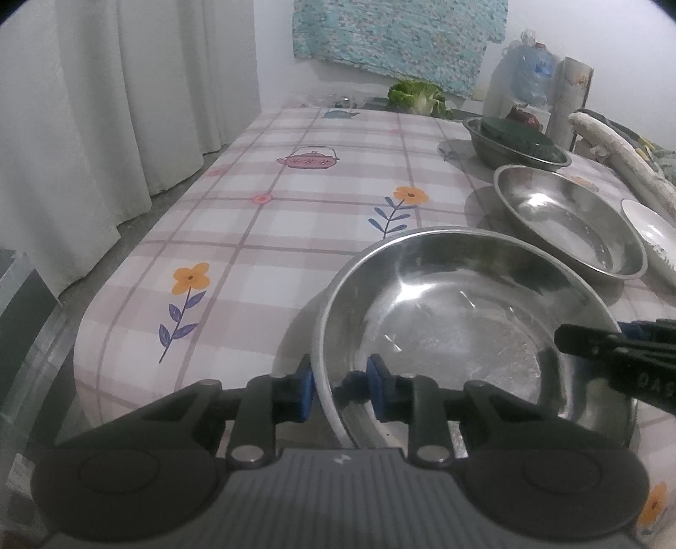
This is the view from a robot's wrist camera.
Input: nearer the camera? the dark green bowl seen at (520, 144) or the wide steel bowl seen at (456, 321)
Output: the wide steel bowl
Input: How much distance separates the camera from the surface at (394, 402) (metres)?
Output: 0.097 metres
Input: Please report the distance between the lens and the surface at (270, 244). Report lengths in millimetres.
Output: 249 millimetres
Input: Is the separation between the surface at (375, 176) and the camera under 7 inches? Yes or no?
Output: no
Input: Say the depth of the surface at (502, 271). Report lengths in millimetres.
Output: 202 millimetres
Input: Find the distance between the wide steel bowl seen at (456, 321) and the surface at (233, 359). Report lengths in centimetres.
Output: 13.7 centimetres
